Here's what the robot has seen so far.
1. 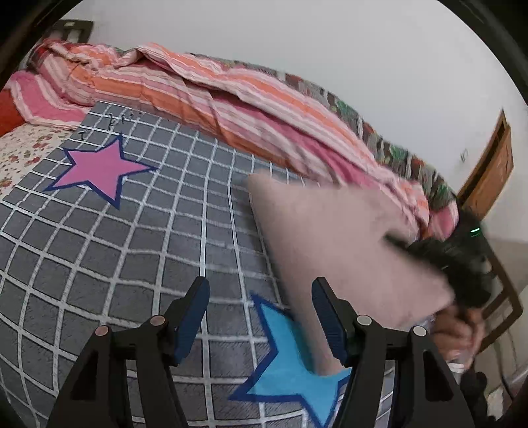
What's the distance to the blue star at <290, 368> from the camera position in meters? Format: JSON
{"result_m": 0.16}
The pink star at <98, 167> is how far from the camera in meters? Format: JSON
{"result_m": 0.22}
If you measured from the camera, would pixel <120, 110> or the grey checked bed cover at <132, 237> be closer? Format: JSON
{"result": "grey checked bed cover at <132, 237>"}
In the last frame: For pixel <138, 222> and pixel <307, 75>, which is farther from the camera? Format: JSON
{"result": "pixel <307, 75>"}
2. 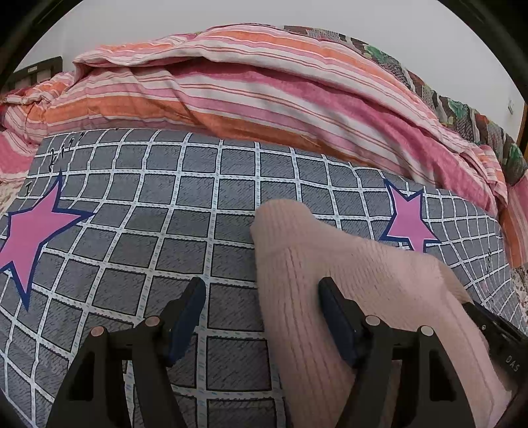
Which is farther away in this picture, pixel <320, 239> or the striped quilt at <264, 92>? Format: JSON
{"result": "striped quilt at <264, 92>"}
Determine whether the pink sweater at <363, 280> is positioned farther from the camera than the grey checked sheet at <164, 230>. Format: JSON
{"result": false}
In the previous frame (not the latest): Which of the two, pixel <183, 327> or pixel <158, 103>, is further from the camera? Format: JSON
{"result": "pixel <158, 103>"}
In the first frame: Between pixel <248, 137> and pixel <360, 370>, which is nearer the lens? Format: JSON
{"result": "pixel <360, 370>"}
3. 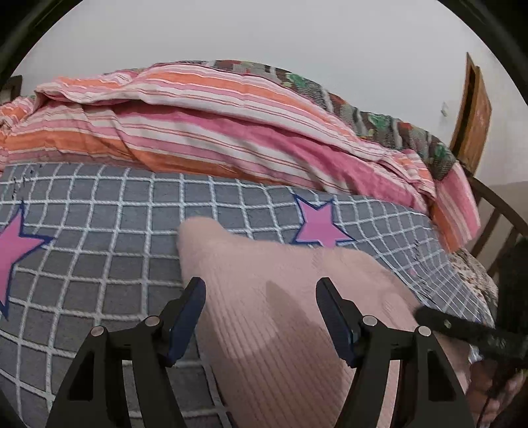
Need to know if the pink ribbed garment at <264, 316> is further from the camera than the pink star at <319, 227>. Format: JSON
{"result": false}
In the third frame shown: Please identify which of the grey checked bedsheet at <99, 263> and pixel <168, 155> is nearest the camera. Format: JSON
{"result": "grey checked bedsheet at <99, 263>"}
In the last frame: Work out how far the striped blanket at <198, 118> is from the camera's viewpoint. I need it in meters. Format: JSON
{"result_m": 0.26}
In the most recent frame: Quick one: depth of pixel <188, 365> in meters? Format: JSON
{"result_m": 0.11}
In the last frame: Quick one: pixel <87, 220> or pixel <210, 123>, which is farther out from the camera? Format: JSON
{"result": "pixel <210, 123>"}
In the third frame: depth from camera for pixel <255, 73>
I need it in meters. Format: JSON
{"result_m": 0.34}
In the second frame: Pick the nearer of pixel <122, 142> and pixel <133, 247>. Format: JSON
{"result": "pixel <133, 247>"}
